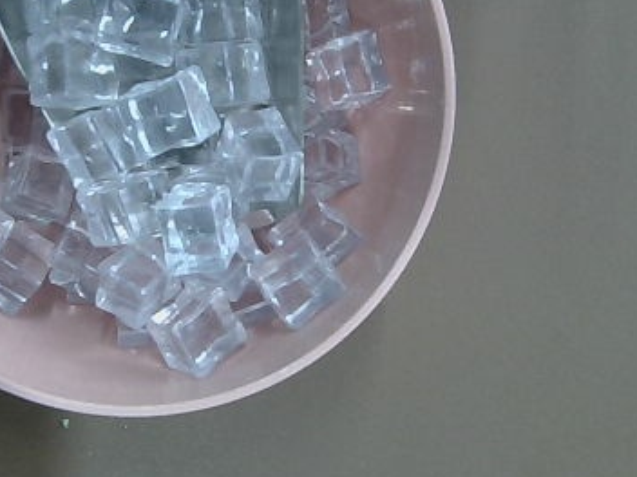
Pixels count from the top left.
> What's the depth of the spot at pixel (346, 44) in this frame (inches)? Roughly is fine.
12
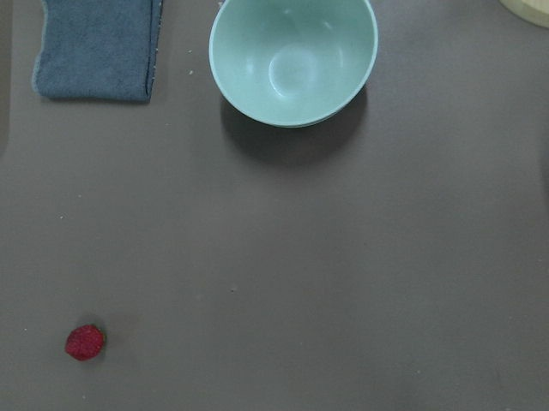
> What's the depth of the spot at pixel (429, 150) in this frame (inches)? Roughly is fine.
13
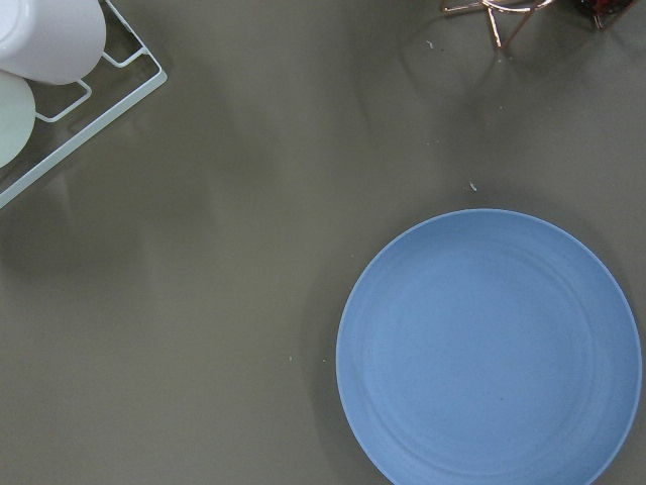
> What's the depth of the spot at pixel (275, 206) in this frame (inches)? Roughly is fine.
15
